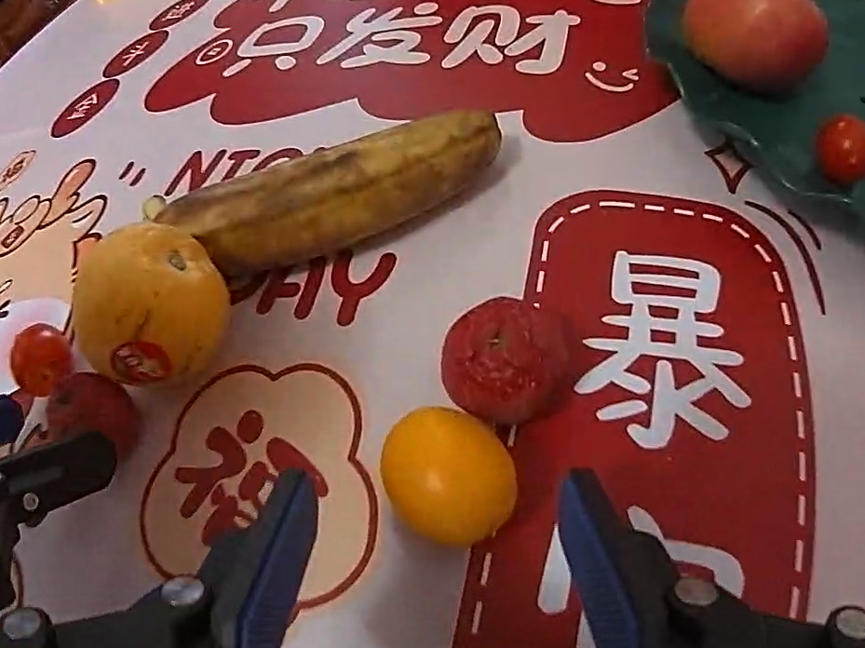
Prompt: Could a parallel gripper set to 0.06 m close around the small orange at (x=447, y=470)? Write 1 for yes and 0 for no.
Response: 1

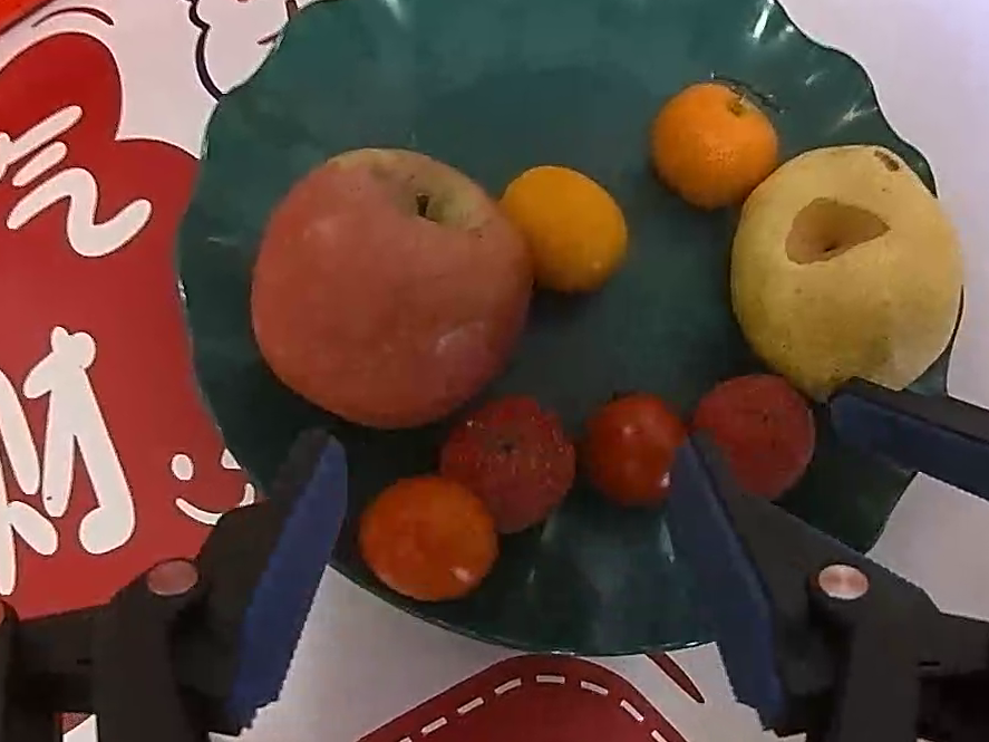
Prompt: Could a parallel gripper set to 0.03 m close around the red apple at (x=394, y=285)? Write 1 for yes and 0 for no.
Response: 0

